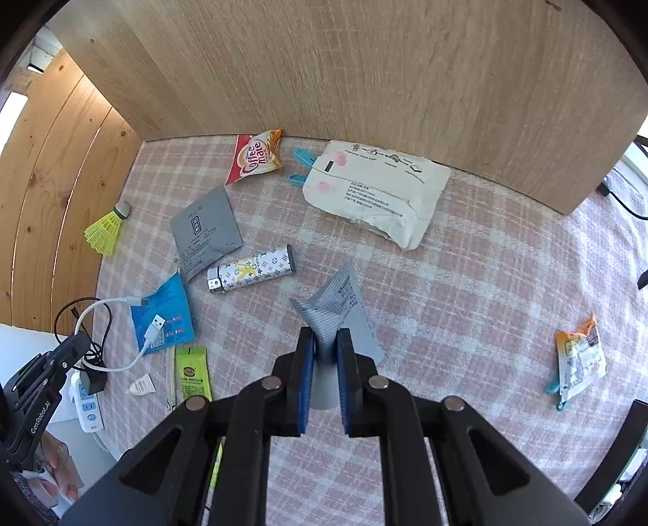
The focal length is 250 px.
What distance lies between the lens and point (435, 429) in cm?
6.1

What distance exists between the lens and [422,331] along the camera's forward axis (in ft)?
0.550

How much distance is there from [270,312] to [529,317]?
210mm

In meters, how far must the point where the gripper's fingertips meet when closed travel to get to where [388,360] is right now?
0.071

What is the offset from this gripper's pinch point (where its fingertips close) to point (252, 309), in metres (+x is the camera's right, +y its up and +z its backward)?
(-0.062, 0.001, -0.075)

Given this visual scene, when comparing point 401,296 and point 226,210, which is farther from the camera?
point 226,210

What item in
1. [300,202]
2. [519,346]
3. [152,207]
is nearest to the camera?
[519,346]

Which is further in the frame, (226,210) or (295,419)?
(226,210)

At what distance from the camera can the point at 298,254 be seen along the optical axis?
201 mm

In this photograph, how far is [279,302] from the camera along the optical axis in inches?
7.77

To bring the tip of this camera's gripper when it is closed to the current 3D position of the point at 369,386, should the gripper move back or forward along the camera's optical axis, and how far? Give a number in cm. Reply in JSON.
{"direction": "back", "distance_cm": 5.3}

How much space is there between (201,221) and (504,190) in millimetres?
290

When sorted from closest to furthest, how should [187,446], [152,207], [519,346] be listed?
[187,446]
[519,346]
[152,207]

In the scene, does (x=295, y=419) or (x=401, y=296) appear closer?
(x=295, y=419)

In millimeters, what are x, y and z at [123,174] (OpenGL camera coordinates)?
(-309, 144, -272)

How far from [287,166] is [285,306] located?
0.129 metres

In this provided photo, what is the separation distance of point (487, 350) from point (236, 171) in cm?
27.9

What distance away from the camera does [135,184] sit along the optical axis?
0.961 ft

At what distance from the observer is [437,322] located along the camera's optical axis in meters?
0.165

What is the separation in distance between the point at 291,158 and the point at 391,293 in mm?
153

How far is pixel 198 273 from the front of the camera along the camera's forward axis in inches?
9.07

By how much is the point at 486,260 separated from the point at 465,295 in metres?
0.032

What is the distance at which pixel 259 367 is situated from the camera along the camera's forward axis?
19.4 cm

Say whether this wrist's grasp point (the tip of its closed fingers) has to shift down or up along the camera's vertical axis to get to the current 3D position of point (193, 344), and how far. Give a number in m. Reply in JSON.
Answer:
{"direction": "down", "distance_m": 0.040}

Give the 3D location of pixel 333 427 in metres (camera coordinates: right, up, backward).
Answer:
(0.007, -0.123, -0.164)

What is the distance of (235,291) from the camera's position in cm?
21.3

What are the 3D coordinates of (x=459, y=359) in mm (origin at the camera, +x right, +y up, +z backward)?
(101, -68, -156)
